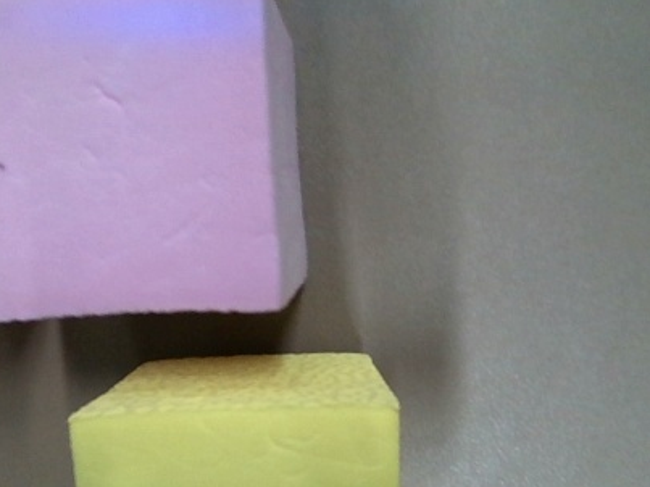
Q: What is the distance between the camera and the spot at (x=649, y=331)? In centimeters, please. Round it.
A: 17 centimeters
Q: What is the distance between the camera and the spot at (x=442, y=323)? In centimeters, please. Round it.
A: 17 centimeters
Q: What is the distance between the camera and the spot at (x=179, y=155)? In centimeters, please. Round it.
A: 11 centimeters
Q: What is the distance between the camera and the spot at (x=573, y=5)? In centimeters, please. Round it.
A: 17 centimeters
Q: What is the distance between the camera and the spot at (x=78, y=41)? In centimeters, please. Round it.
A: 12 centimeters
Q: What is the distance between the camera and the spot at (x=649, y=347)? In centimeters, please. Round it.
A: 17 centimeters
